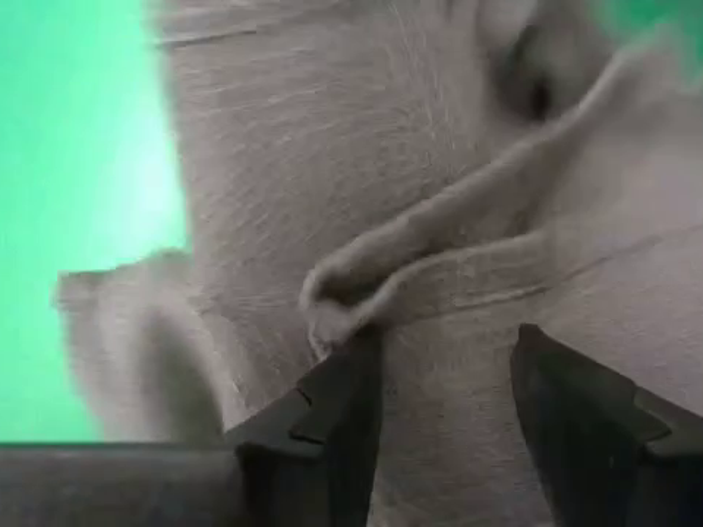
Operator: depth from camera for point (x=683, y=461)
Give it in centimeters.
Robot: 4.6 centimeters.
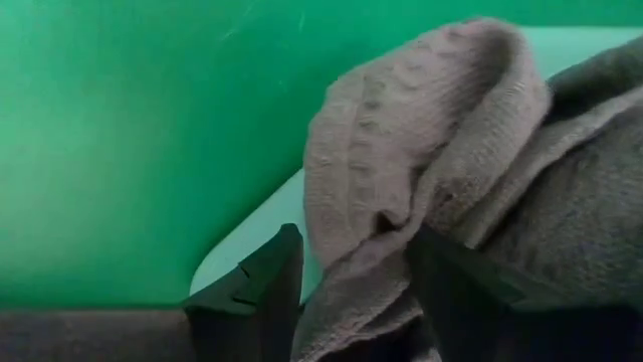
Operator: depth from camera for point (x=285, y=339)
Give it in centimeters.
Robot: 7.7 centimeters.
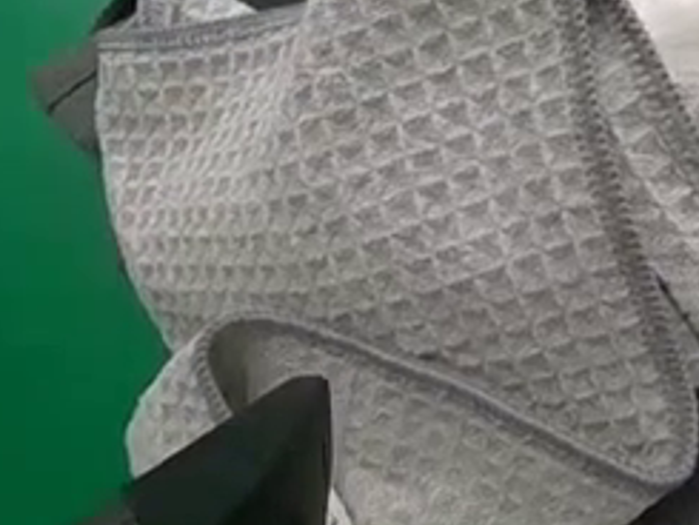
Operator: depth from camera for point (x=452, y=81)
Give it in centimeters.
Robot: 17.9 centimeters.
